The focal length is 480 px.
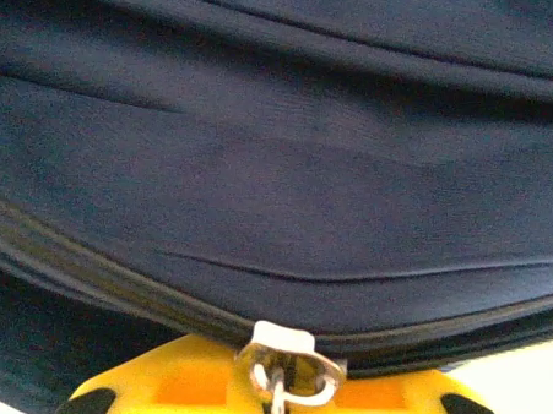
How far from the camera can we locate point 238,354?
0.242ft

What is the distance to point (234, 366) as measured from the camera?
71 millimetres

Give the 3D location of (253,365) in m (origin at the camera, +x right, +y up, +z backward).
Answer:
(-0.003, -0.023, -0.069)

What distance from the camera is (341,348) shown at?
7.5 centimetres

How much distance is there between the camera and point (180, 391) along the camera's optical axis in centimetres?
7.2

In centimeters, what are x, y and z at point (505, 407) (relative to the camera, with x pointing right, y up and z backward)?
(14.5, -12.7, -30.5)

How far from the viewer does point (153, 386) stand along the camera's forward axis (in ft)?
0.218

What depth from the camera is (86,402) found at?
6.1 centimetres

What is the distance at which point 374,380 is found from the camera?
0.071m

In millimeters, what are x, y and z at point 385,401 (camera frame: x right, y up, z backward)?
(15, -27, -67)

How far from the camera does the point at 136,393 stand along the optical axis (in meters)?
0.064

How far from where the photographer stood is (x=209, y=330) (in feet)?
0.246
